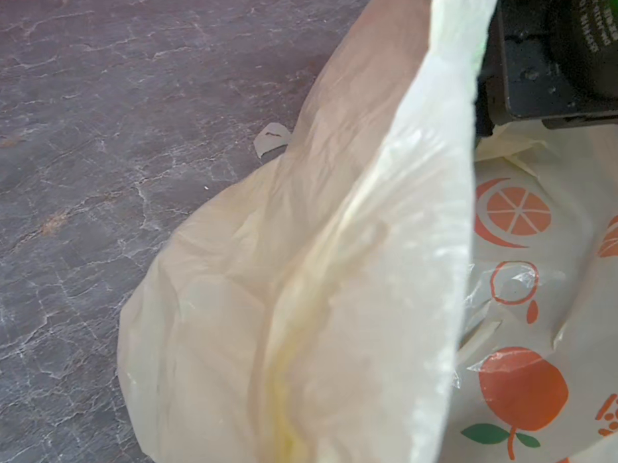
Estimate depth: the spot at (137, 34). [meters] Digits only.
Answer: 0.474
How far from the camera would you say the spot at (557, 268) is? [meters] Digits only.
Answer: 0.280
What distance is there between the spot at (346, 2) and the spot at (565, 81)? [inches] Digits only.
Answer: 16.0
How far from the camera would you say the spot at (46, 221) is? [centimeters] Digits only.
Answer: 31.7
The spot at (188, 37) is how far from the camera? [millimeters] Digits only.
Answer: 476
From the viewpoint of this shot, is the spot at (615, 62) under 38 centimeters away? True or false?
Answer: true
